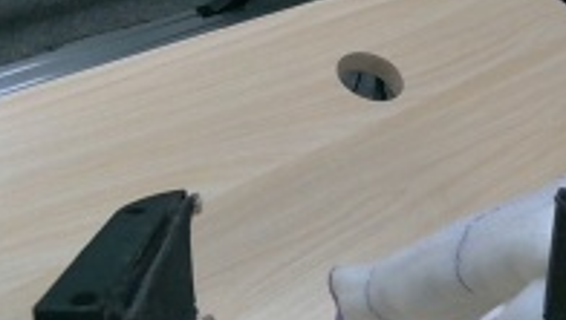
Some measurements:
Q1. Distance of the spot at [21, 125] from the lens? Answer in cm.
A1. 35.7cm.

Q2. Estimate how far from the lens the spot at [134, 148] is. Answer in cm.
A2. 36.2cm.

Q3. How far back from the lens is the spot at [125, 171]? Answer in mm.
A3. 350mm.

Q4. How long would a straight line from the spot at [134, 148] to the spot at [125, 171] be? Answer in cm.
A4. 1.8cm.

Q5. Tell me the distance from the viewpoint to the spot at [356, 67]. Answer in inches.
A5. 18.3in.

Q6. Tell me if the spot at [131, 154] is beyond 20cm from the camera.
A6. Yes.

